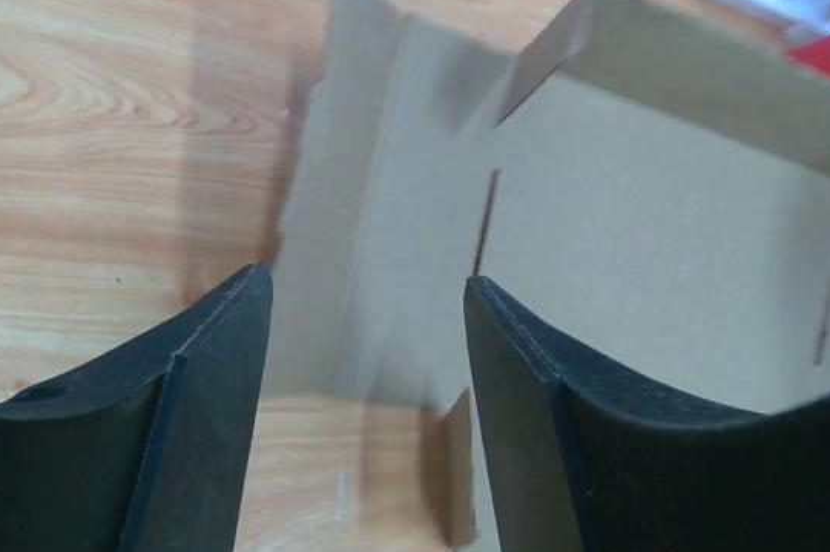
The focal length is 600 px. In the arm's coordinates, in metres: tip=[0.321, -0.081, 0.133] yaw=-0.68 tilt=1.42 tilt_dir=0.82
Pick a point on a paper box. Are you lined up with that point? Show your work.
Paper box: at (660, 216)
Going straight down, the gripper lands at: (237, 388)
Offset right in the image ≈ 0.208 m
Offset up in the image ≈ 0.108 m
Image right, in the arm's axes = (cos(yaw), sin(yaw)) = (cos(-0.68), sin(-0.68)) = (0.778, -0.629)
Image up, in the arm's axes = (-sin(yaw), cos(yaw)) = (0.629, 0.778)
Move = offset right × image right + offset up × image up = 0.208 × (0.778, -0.629) + 0.108 × (0.629, 0.778) = (0.230, -0.047) m
Goal = tip + move = (0.321, -0.081) + (0.230, -0.047) = (0.551, -0.128) m
Length of the move = √(0.230² + (-0.047)²) = 0.235 m
Lined up (within 0.02 m)? 0.235 ≥ 0.02, so no
